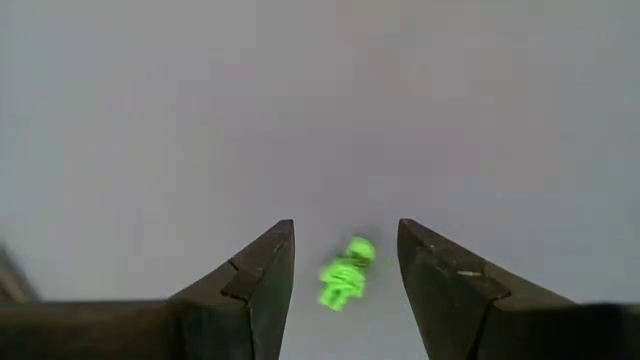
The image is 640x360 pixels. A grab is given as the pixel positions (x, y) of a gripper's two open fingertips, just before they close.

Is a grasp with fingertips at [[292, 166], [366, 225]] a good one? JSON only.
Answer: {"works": false, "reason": "misses"}

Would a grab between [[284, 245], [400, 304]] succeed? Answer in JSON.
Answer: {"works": true}

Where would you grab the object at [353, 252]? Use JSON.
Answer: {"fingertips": [[314, 242], [382, 297]]}

